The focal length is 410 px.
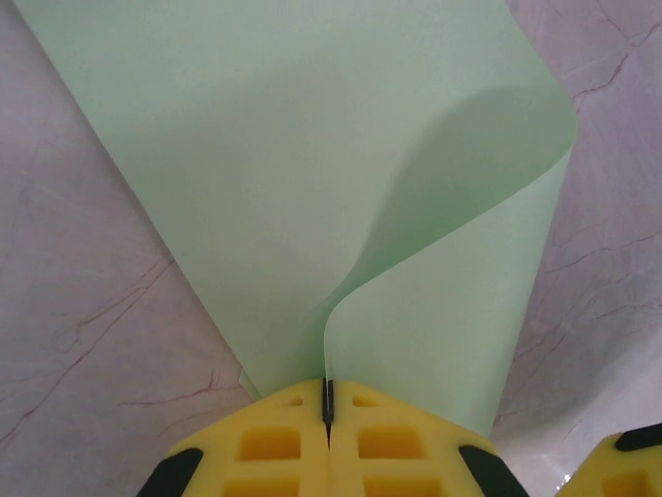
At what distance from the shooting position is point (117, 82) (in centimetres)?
7.0

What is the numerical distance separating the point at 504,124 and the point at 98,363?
111 mm

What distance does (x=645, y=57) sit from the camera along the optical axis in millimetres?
132

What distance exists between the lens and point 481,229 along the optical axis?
111 millimetres

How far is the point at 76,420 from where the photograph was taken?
7.3 cm

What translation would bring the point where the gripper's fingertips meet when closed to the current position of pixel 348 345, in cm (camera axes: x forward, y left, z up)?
(0.3, -0.5, 1.3)

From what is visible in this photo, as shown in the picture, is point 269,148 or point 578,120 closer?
point 269,148

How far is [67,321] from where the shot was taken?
2.78 inches

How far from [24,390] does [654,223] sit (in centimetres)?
19.1

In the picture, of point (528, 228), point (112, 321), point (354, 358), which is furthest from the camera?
point (528, 228)

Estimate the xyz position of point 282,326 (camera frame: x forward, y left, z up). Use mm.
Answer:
(88, 9, -17)

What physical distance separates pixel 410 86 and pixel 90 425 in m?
0.10

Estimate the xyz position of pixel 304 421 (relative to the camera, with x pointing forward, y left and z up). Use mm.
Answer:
(71, 4, -30)

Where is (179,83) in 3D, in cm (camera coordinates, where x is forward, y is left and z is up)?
(7.4, 2.7, 3.1)

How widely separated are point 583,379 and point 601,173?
0.07 metres

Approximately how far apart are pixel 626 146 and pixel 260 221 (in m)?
0.13

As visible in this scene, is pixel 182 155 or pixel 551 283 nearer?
pixel 182 155

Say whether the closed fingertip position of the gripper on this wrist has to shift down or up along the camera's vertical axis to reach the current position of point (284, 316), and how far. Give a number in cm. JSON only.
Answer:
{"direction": "up", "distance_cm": 2.1}

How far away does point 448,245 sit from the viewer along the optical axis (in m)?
0.11

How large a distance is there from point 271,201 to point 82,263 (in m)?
0.04

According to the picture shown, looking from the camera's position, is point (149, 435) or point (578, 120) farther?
point (578, 120)

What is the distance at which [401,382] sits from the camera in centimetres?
10.4

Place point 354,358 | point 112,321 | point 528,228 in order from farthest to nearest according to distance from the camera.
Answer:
point 528,228 > point 354,358 > point 112,321

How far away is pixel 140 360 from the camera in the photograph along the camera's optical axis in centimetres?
7.7

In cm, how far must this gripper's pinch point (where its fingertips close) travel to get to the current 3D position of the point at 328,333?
1.6

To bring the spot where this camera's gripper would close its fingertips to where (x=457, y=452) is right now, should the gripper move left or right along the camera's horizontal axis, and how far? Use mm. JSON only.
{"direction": "right", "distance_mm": 19}

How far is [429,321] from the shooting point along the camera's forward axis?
0.11m
